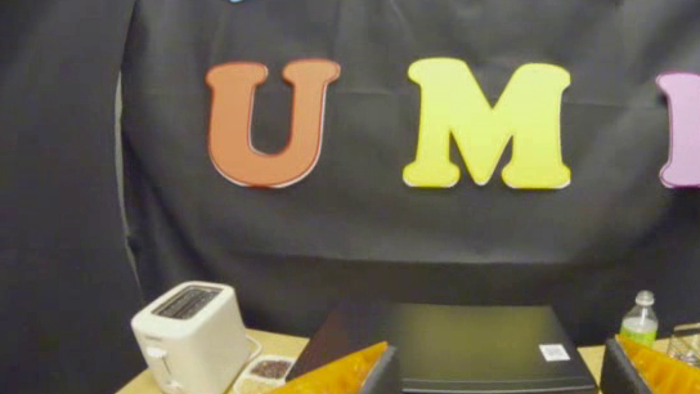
how far away is the small dish at <264, 375> from the camera in this shot
=> The range from the camera to the small dish at <264, 375> is 651 mm.
If I'm looking through this camera, how far away is the black toaster oven at <472, 389>?
=> The distance from the camera to the black toaster oven at <472, 389> comes out to 346 mm.
the depth at the small bottle at <640, 318>?
=> The depth at the small bottle at <640, 318> is 494 mm.
Compare the depth of the surface at <212, 0> and the white toaster at <189, 340>; which is closer to the camera?
=> Of the surface at <212, 0> and the white toaster at <189, 340>, the shallower in depth is the white toaster at <189, 340>.
Looking at this photo, is the surface at <191, 353> farther from the camera than the surface at <690, 291>? (yes/no)
=> no
Check whether the distance from the camera to the surface at <472, 304> exceeds 1900 mm. (yes/no)
=> no
